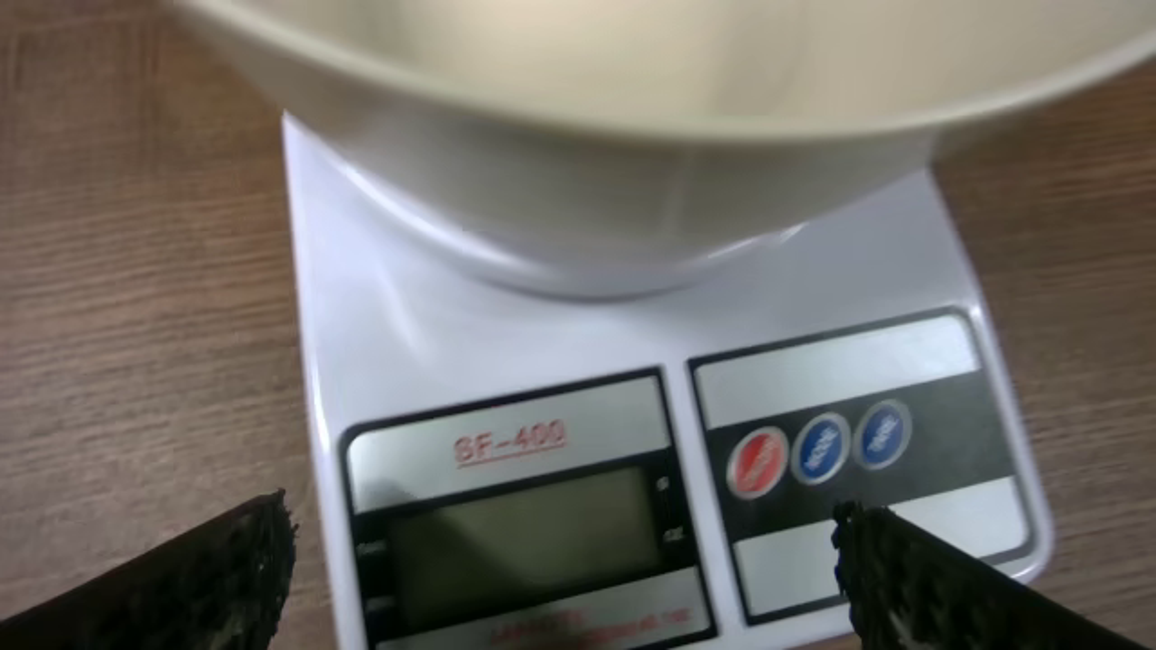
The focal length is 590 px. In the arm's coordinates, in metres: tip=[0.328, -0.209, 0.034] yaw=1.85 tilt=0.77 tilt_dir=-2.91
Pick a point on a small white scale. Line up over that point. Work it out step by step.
Small white scale: pixel (591, 457)
Where the gripper would land: (567, 530)
Gap right in the image ≈ 0.004 m
Gap up in the image ≈ 0.014 m
Image right, in the arm's axes = (cos(yaw), sin(yaw)) = (cos(1.85), sin(1.85)) = (-0.276, 0.961)
Image up, in the arm's axes = (-sin(yaw), cos(yaw)) = (-0.961, -0.276)
Move = gap right · image right + gap up · image up = 0.004 · (-0.276, 0.961) + 0.014 · (-0.961, -0.276) = (-0.015, 0.000) m
Goal = tip + move = (0.328, -0.209) + (-0.015, 0.000) = (0.313, -0.209) m
Length of the move = √((-0.015)² + 0.000²) = 0.015 m
Lined up before the move (within 0.02 m)? 0.015 < 0.02, so yes
